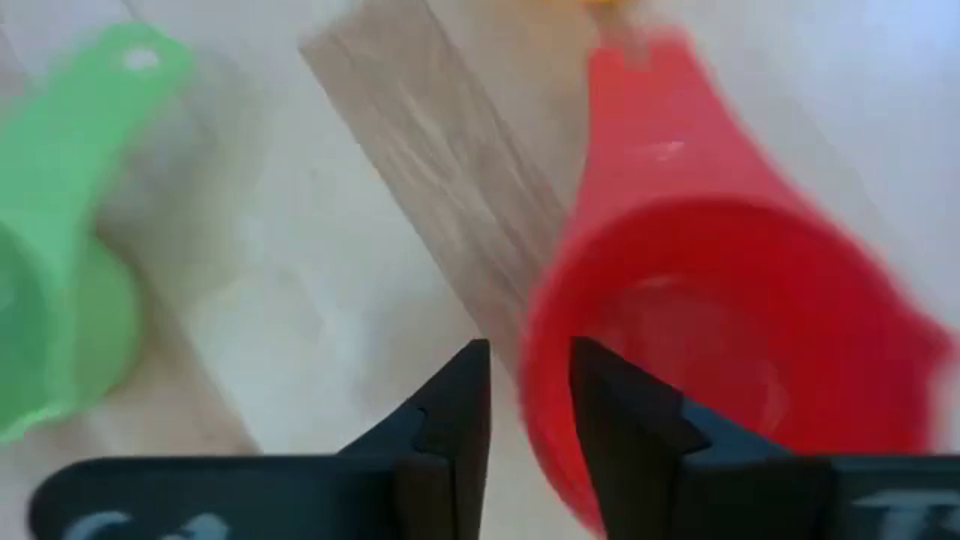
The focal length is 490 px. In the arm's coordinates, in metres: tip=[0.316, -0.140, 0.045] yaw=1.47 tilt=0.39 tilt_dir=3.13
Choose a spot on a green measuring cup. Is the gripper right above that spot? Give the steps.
Green measuring cup: pixel (68, 291)
Going straight down, the gripper lands at: (521, 338)
Gap right in the picture ≈ -0.124 m
Gap up in the picture ≈ 0.016 m
Picture right, in the arm's axes = (cos(yaw), sin(yaw)) = (cos(1.47), sin(1.47)) = (0.101, 0.995)
Picture up, in the arm's axes = (-sin(yaw), cos(yaw)) = (-0.995, 0.101)
Move = gap right × picture right + gap up × picture up = -0.124 × (0.101, 0.995) + 0.016 × (-0.995, 0.101) = (-0.028, -0.122) m
New position = tip + move = (0.316, -0.140) + (-0.028, -0.122) = (0.288, -0.262) m
Length of the move = √((-0.028)² + (-0.122)²) = 0.125 m
Lined up (within 0.02 m)? 0.125 ≥ 0.02, so no
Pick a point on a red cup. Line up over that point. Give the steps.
Red cup: pixel (708, 276)
Going straight down, the gripper lands at: (521, 338)
Gap right in the picture ≈ 0.056 m
Gap up in the picture ≈ 0.020 m
Picture right, in the arm's axes = (cos(yaw), sin(yaw)) = (cos(1.47), sin(1.47)) = (0.101, 0.995)
Picture up, in the arm's axes = (-sin(yaw), cos(yaw)) = (-0.995, 0.101)
Move = gap right × picture right + gap up × picture up = 0.056 × (0.101, 0.995) + 0.020 × (-0.995, 0.101) = (-0.014, 0.058) m
New position = tip + move = (0.316, -0.140) + (-0.014, 0.058) = (0.302, -0.082) m
Length of the move = √((-0.014)² + 0.058²) = 0.060 m
Lined up to begin with (within 0.02 m)? 0.060 ≥ 0.02, so no
